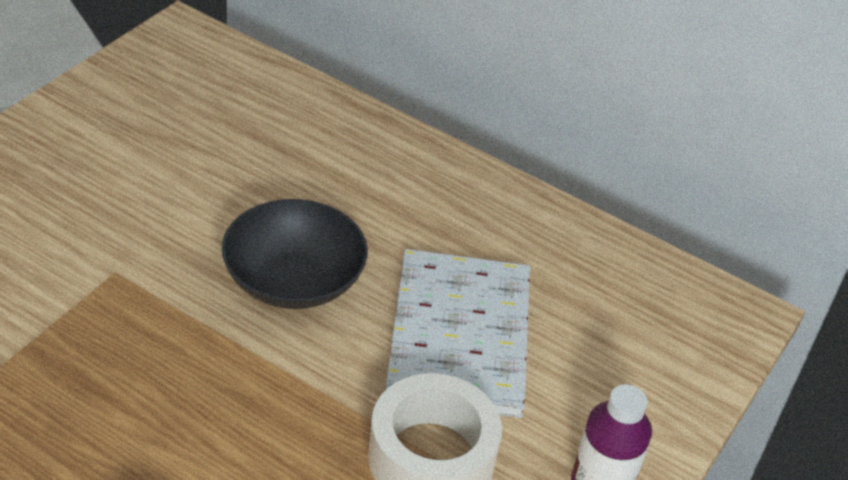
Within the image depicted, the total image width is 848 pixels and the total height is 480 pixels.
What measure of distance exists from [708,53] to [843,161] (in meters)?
0.175

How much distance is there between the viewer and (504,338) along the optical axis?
4.039ft

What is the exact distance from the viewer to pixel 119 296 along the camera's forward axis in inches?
48.62

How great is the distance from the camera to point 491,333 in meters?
1.234

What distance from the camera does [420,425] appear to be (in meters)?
1.164

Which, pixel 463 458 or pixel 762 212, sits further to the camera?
pixel 762 212

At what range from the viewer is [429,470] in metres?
1.068

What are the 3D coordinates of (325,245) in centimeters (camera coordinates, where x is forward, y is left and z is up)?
(130.0, 9.8, -0.5)

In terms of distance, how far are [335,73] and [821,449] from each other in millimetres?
1250

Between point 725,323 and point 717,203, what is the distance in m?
0.195

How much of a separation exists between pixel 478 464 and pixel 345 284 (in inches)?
10.13

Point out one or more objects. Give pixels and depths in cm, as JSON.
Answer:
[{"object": "bowl", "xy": [294, 253], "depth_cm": 129.7}]

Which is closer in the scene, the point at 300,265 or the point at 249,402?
the point at 249,402

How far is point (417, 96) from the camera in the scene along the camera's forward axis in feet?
5.285

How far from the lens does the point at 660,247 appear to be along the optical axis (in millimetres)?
1364

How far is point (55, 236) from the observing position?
1.287m

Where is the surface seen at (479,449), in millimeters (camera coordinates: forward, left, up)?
(1088, -46, -174)

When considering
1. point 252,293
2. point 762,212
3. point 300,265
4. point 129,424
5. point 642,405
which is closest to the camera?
point 642,405
